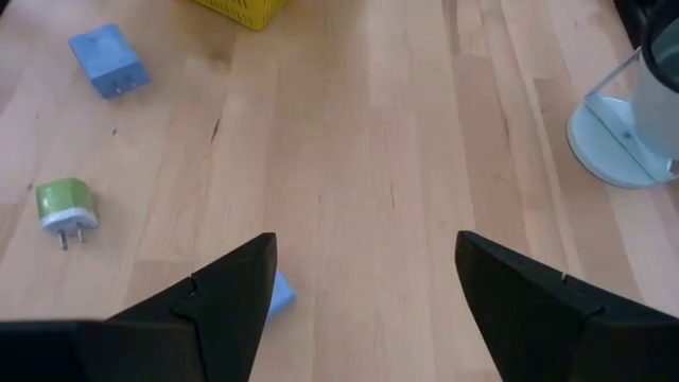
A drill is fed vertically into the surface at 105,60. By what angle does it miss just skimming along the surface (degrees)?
89 degrees
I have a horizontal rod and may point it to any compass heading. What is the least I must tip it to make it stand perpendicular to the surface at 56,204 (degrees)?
88 degrees
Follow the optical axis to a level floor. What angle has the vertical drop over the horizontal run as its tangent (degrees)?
66 degrees
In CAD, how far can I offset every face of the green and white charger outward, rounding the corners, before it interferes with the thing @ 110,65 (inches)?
4 in
